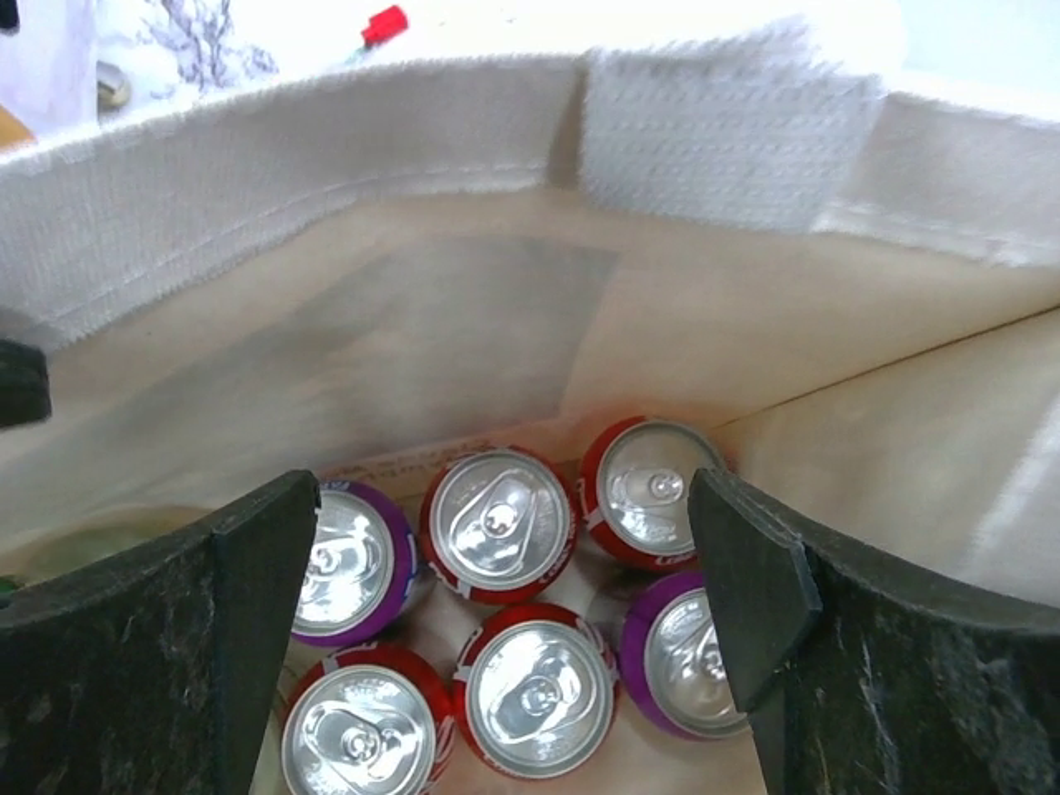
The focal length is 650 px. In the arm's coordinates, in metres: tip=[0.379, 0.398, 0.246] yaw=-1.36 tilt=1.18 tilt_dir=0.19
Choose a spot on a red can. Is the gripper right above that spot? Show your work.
Red can: at (499, 517)
Where the gripper would land: (495, 529)
Gap right in the image ≈ 0.001 m
Gap up in the image ≈ 0.005 m
Image right, in the arm's axes = (cos(yaw), sin(yaw)) = (cos(-1.36), sin(-1.36)) = (0.209, -0.978)
Image up, in the arm's axes = (-sin(yaw), cos(yaw)) = (0.978, 0.209)
Move = gap right × image right + gap up × image up = 0.001 × (0.209, -0.978) + 0.005 × (0.978, 0.209) = (0.005, 0.000) m
Goal = tip + move = (0.379, 0.398) + (0.005, 0.000) = (0.384, 0.398) m
Length of the move = √(0.005² + 0.000²) = 0.005 m
Lined up (within 0.02 m)? 0.005 < 0.02, so yes
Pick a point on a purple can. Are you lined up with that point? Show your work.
Purple can: at (366, 575)
Where the gripper would land: (495, 529)
Gap right in the image ≈ -0.049 m
Gap up in the image ≈ -0.017 m
Image right, in the arm's axes = (cos(yaw), sin(yaw)) = (cos(-1.36), sin(-1.36)) = (0.209, -0.978)
Image up, in the arm's axes = (-sin(yaw), cos(yaw)) = (0.978, 0.209)
Move = gap right × image right + gap up × image up = -0.049 × (0.209, -0.978) + (-0.017) × (0.978, 0.209) = (-0.027, 0.044) m
Goal = tip + move = (0.379, 0.398) + (-0.027, 0.044) = (0.352, 0.442) m
Length of the move = √((-0.027)² + 0.044²) = 0.052 m
Lined up (within 0.02 m)? 0.052 ≥ 0.02, so no
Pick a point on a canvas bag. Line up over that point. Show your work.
Canvas bag: at (373, 272)
Where the gripper would land: (495, 529)
Gap right in the image ≈ -0.028 m
Gap up in the image ≈ 0.038 m
Image right, in the arm's axes = (cos(yaw), sin(yaw)) = (cos(-1.36), sin(-1.36)) = (0.209, -0.978)
Image up, in the arm's axes = (-sin(yaw), cos(yaw)) = (0.978, 0.209)
Move = gap right × image right + gap up × image up = -0.028 × (0.209, -0.978) + 0.038 × (0.978, 0.209) = (0.031, 0.035) m
Goal = tip + move = (0.379, 0.398) + (0.031, 0.035) = (0.410, 0.433) m
Length of the move = √(0.031² + 0.035²) = 0.047 m
Lined up before the move (within 0.02 m)? 0.047 ≥ 0.02, so no
